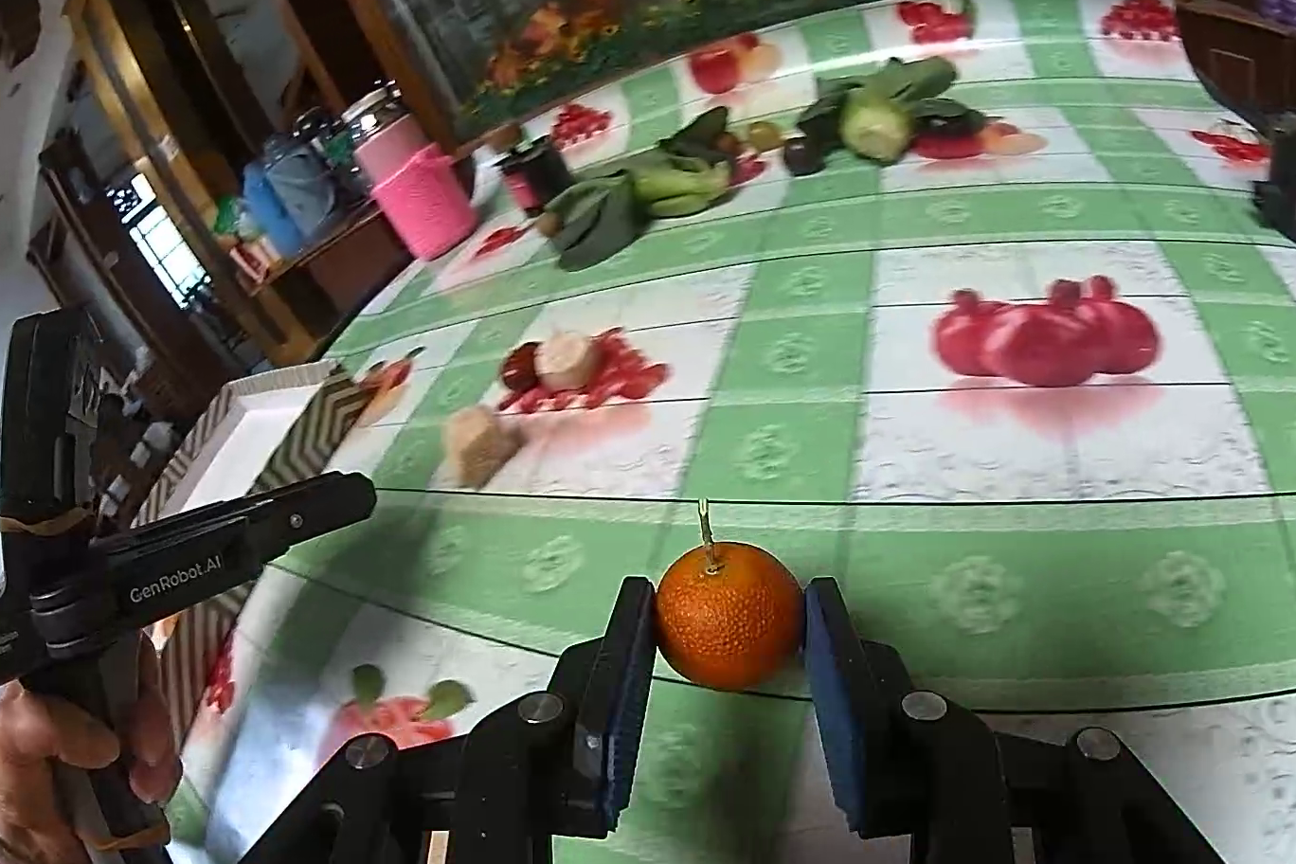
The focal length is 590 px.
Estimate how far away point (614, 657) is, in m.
0.093
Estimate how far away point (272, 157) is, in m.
1.152
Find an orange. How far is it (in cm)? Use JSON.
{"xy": [726, 603], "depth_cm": 10.8}
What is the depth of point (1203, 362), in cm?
15.2
